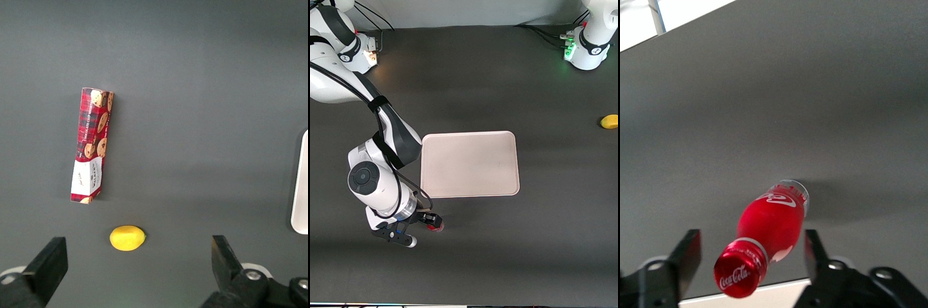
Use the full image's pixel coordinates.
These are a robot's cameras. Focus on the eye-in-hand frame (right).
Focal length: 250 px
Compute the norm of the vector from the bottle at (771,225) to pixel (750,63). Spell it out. Twenty-two centimetres.
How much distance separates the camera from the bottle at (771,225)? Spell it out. Seventeen centimetres.
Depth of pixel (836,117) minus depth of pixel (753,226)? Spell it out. Thirteen centimetres.
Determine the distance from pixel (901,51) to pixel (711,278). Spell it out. Thirty-seven centimetres.
